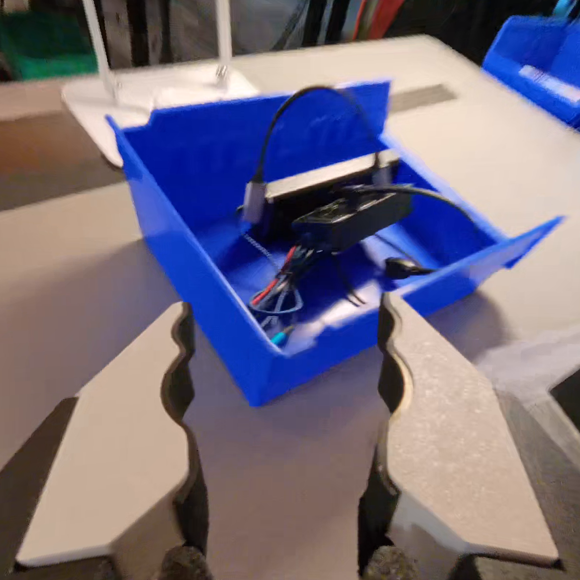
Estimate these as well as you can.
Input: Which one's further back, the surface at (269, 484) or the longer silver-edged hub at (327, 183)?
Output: the longer silver-edged hub at (327, 183)
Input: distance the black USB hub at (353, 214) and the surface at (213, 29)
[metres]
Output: 2.991 m
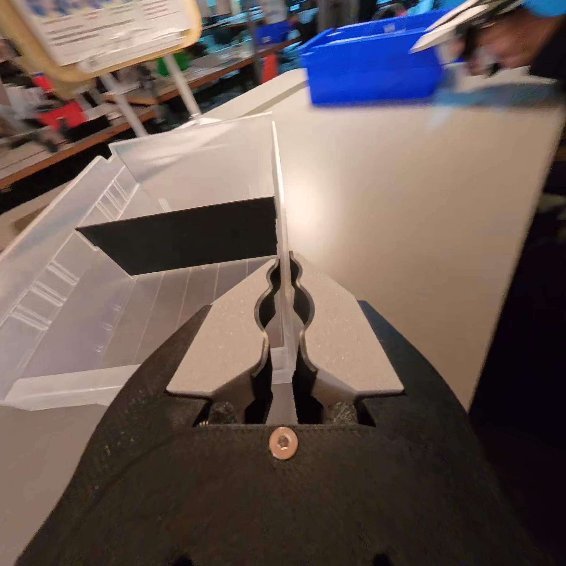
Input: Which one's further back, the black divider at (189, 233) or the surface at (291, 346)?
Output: the black divider at (189, 233)
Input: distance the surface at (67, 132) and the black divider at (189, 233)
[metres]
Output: 1.644 m
